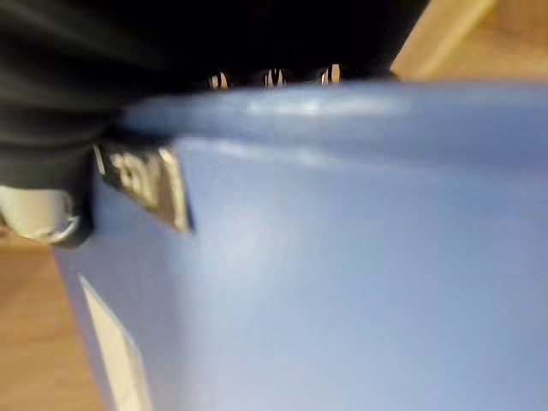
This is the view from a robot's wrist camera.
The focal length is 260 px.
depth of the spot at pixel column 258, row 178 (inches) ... 3
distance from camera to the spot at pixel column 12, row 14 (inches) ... 3
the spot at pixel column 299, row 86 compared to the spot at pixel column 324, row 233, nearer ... spot at pixel column 299, row 86
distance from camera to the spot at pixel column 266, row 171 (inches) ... 3
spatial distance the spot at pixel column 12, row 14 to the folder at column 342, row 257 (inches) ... 5
